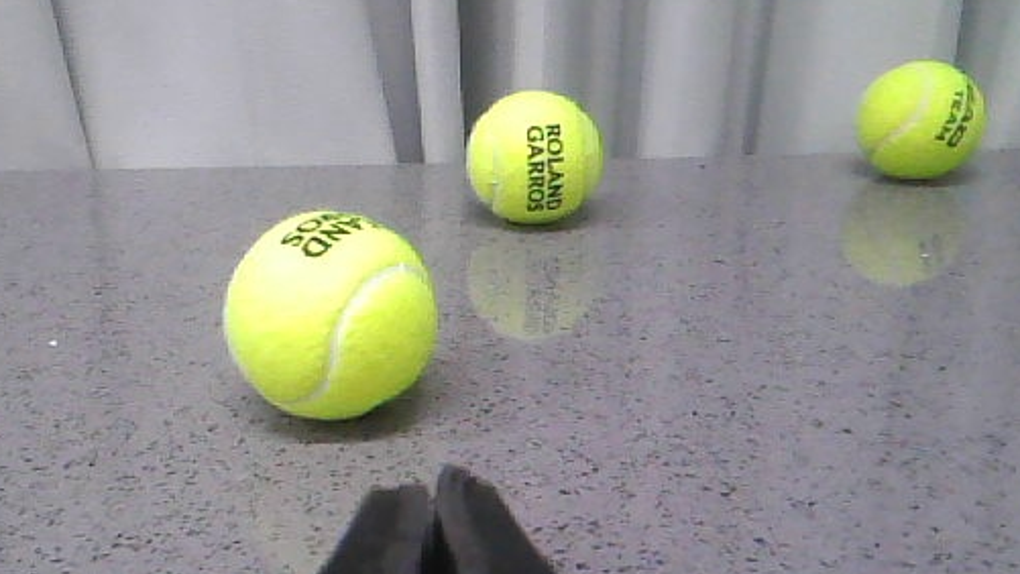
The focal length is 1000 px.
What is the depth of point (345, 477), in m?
0.301
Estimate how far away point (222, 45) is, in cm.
62.6
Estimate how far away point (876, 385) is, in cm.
34.4
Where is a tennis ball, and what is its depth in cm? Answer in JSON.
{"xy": [330, 302], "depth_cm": 29.8}
